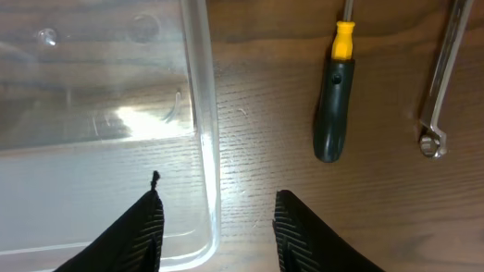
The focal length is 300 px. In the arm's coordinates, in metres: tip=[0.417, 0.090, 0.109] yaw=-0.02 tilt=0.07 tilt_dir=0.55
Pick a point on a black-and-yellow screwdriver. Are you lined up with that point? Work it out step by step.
Black-and-yellow screwdriver: at (329, 117)
Where the gripper would land: (207, 89)
Gap right in the image ~ 0.080 m
Gap up in the image ~ -0.014 m
Image right, in the arm's axes = (cos(yaw), sin(yaw)) = (cos(-0.02), sin(-0.02)) = (1.000, -0.020)
Image up, in the arm's axes = (-sin(yaw), cos(yaw)) = (0.020, 1.000)
Move = gap right * image right + gap up * image up = 0.080 * (1.000, -0.020) + (-0.014) * (0.020, 1.000) = (0.080, -0.016) m
New position = tip + move = (0.417, 0.090) + (0.080, -0.016) = (0.497, 0.074) m
Length of the move = sqrt(0.080**2 + (-0.016)**2) = 0.082 m
Lined up (within 0.02 m)? 0.082 >= 0.02, so no
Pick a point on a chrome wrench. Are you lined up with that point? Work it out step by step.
Chrome wrench: at (433, 139)
Where the gripper would land: (207, 89)
Gap right in the image ~ 0.164 m
Gap up in the image ~ -0.037 m
Image right, in the arm's axes = (cos(yaw), sin(yaw)) = (cos(-0.02), sin(-0.02)) = (1.000, -0.020)
Image up, in the arm's axes = (-sin(yaw), cos(yaw)) = (0.020, 1.000)
Move = gap right * image right + gap up * image up = 0.164 * (1.000, -0.020) + (-0.037) * (0.020, 1.000) = (0.163, -0.040) m
New position = tip + move = (0.417, 0.090) + (0.163, -0.040) = (0.580, 0.050) m
Length of the move = sqrt(0.163**2 + (-0.040)**2) = 0.168 m
Lined up (within 0.02 m)? 0.168 >= 0.02, so no
